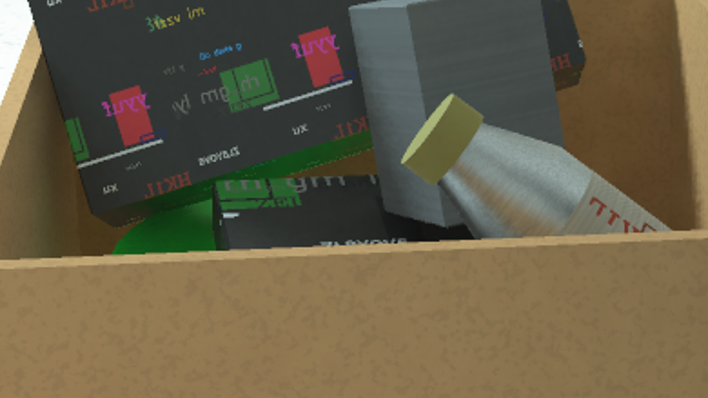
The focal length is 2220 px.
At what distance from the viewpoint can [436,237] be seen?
87.3cm

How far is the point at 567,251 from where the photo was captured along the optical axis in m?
0.660

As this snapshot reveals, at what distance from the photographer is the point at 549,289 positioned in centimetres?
66.3

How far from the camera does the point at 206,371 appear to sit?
0.665 meters

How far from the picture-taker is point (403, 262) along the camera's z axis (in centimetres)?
65.9
